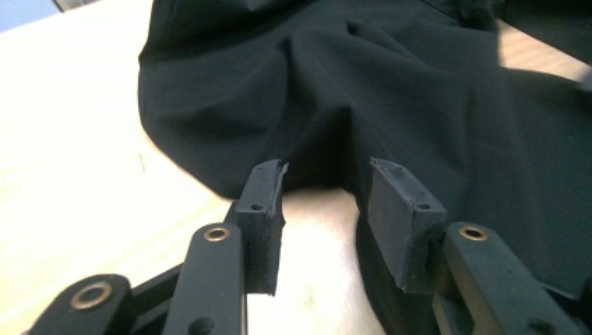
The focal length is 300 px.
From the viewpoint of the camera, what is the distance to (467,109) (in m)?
0.193

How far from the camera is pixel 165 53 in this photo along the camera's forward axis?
0.259m

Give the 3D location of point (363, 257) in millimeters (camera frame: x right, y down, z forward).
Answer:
(33, 44, 150)

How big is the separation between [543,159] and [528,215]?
46mm

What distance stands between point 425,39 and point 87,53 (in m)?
0.306

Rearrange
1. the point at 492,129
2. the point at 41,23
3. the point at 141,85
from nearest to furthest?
the point at 492,129 → the point at 141,85 → the point at 41,23

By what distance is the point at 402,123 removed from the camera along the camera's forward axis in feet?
0.624

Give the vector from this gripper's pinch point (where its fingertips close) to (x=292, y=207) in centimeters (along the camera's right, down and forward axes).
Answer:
(-1.2, 1.5, 5.7)

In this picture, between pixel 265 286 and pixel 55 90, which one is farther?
pixel 55 90

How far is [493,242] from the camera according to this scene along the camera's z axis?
63 mm

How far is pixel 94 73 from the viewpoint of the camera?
265mm

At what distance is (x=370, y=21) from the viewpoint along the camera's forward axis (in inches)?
10.30

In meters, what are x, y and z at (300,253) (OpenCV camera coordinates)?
(0.002, 0.044, 0.154)

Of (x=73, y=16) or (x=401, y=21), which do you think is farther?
(x=73, y=16)

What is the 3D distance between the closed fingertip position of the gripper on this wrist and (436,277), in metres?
0.052

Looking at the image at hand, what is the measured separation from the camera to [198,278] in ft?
0.181

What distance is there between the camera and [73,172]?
0.651ft

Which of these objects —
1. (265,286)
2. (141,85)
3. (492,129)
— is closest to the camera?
(265,286)

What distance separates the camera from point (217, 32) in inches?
10.22

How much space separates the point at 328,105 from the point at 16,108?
0.861 feet

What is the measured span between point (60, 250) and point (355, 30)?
0.831 ft

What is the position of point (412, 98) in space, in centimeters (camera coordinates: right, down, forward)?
(7.4, -4.4, 19.2)

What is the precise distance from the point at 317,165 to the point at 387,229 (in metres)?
0.087

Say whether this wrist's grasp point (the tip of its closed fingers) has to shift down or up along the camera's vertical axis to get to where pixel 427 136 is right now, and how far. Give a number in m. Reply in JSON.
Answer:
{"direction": "up", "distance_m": 0.027}

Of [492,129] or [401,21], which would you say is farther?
[401,21]

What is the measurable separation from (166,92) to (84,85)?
82mm

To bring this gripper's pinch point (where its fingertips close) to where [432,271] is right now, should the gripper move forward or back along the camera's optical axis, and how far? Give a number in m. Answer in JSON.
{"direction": "back", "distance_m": 0.041}
